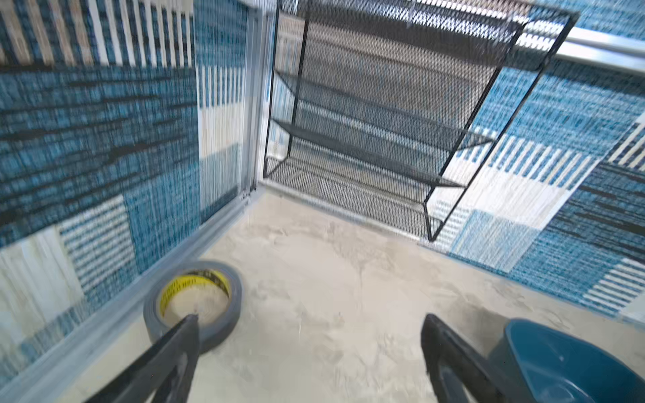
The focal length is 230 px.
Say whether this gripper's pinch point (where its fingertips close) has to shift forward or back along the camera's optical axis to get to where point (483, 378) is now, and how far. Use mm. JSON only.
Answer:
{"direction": "back", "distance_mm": 37}

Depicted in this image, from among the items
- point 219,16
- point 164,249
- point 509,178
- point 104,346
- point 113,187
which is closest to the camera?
point 104,346

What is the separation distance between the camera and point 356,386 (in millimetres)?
254

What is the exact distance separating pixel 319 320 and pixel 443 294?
0.769ft

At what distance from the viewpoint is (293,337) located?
283mm

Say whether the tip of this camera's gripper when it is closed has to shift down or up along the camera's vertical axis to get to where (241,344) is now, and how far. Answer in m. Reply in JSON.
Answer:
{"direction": "down", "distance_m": 0.113}

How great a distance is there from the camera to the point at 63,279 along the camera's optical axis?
25.4 cm

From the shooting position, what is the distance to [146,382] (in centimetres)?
6.8

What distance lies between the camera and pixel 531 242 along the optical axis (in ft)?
1.509

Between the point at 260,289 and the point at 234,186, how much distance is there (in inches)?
11.10

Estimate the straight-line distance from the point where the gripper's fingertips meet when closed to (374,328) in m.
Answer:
0.265

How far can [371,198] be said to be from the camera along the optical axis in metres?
0.498

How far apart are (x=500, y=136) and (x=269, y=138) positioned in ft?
1.445

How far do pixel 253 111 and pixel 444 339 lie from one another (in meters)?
0.491

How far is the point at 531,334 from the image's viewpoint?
300mm

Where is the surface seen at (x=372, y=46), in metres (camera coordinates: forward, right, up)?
(0.393, 0.106, 0.243)

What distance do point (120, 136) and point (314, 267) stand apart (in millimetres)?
314

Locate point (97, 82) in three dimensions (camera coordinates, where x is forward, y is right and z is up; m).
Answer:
(0.229, -0.218, 0.108)

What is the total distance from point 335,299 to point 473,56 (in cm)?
41.4

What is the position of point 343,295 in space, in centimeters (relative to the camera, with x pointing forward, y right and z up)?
(34.7, 4.9, -14.4)

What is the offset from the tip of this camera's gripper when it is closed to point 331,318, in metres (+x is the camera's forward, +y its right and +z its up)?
(0.218, 0.026, -0.109)

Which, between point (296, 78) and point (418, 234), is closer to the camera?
point (296, 78)

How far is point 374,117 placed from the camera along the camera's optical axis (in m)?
0.440

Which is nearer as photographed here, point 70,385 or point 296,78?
point 70,385

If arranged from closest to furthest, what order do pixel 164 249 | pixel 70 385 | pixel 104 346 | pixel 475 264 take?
pixel 70 385, pixel 104 346, pixel 164 249, pixel 475 264

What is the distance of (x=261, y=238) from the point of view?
1.348ft

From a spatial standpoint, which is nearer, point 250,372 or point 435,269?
point 250,372
